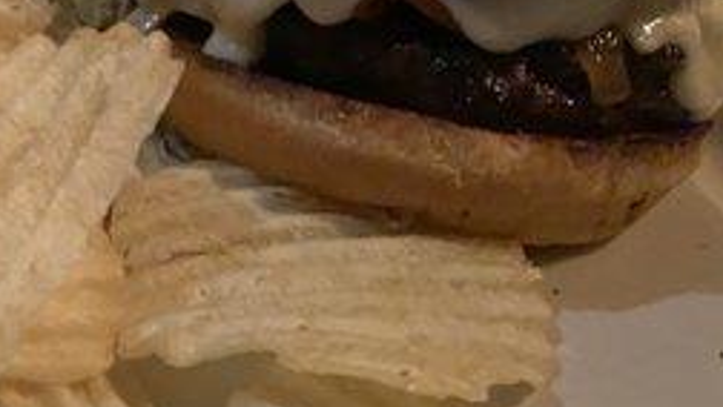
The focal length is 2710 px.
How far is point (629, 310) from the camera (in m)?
0.485
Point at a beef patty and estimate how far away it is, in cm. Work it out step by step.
Position in the image: (477, 73)
Endpoints: (173, 27), (690, 118)
Size in the image = sqrt((690 - 173)^2 + (118 - 27)^2) = 525 px
Physical size ≈ 9.3 cm
Depth = focal length * physical size / size in the image = 2710 * 9.3 / 525 = 48.0 cm
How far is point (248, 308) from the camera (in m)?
0.435
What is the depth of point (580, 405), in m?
0.458
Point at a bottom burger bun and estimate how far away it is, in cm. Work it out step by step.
Position in the image: (428, 156)
Endpoints: (170, 110), (675, 184)
Size in the image = sqrt((675 - 170)^2 + (184 - 110)^2) = 510 px
Physical size ≈ 9.0 cm
Depth = focal length * physical size / size in the image = 2710 * 9.0 / 510 = 47.8 cm
